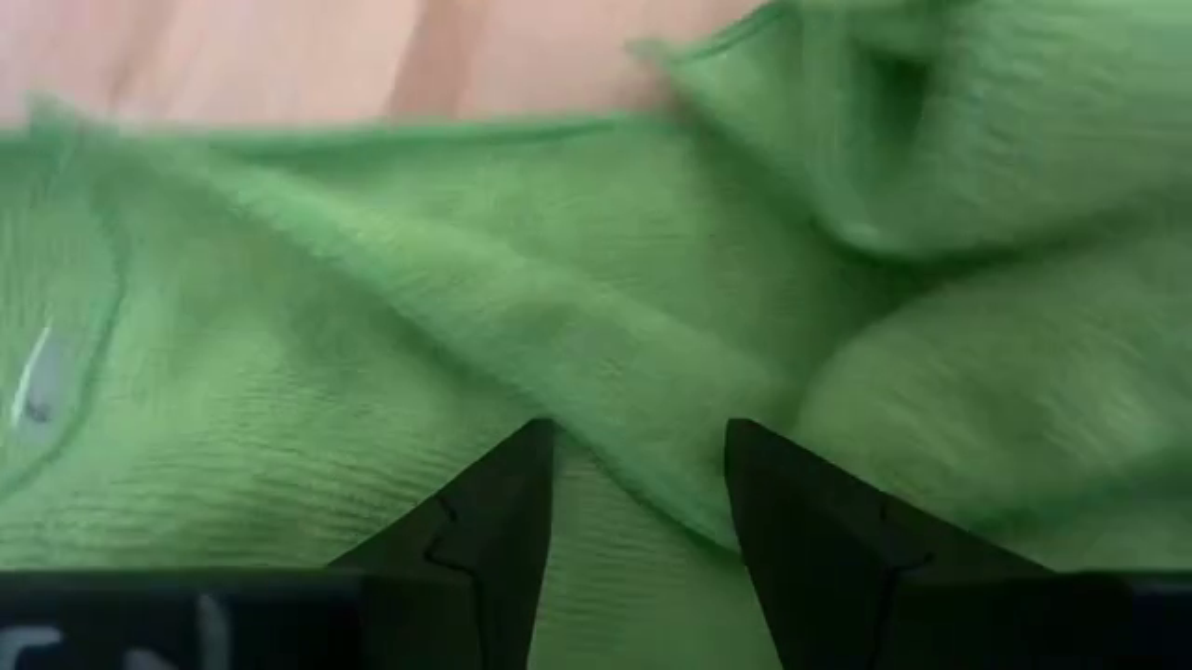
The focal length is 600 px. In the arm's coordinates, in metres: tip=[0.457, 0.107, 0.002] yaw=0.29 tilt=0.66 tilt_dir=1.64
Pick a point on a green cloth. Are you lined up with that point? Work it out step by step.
Green cloth: at (859, 254)
Where the gripper would land, going straight down: (647, 442)
Error right in the image ≈ 0.041 m
Error up in the image ≈ 0.037 m
Image right, in the arm's axes = (cos(yaw), sin(yaw)) = (cos(0.29), sin(0.29)) = (0.958, 0.286)
Image up, in the arm's axes = (-sin(yaw), cos(yaw)) = (-0.286, 0.958)
Move = error right × image right + error up × image up = 0.041 × (0.958, 0.286) + 0.037 × (-0.286, 0.958) = (0.029, 0.047) m
New position = tip + move = (0.457, 0.107) + (0.029, 0.047) = (0.486, 0.154) m
Distance to move = √(0.029² + 0.047²) = 0.055 m
Lined up (within 0.02 m)? 0.055 ≥ 0.02, so no
